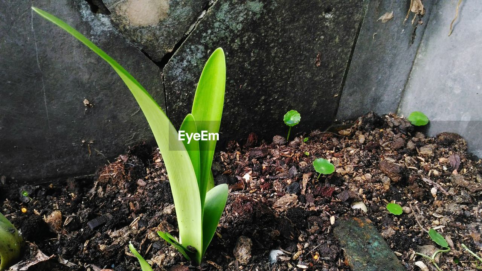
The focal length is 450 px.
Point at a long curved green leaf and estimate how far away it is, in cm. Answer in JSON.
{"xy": [167, 147], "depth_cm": 35.1}
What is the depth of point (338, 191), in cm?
52.7
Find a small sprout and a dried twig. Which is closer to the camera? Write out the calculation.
Small sprout: at (292, 120), depth ≈ 57.0 cm
Dried twig: at (417, 218), depth ≈ 51.2 cm
Compare the depths: 51.2 < 57.0
Closer: dried twig
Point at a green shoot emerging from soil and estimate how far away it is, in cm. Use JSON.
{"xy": [182, 154], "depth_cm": 34.6}
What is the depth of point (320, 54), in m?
0.555
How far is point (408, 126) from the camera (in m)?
0.631
